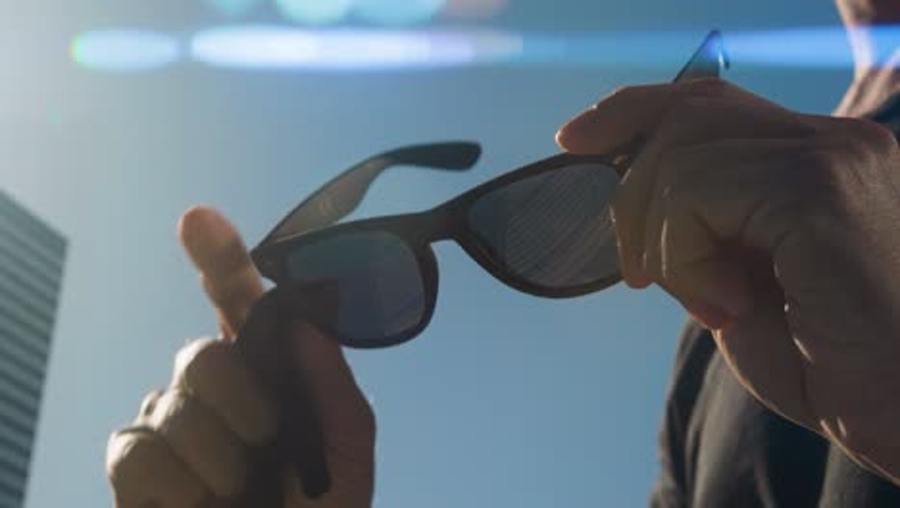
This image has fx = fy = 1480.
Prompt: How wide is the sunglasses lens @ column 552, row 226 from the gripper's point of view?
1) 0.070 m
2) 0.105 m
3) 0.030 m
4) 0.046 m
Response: 4

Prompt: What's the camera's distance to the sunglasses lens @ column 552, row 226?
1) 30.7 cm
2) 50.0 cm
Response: 2

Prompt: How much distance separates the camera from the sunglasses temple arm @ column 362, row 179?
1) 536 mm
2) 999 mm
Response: 1

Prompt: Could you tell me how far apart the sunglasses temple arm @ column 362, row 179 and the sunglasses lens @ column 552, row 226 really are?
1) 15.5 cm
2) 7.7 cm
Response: 2

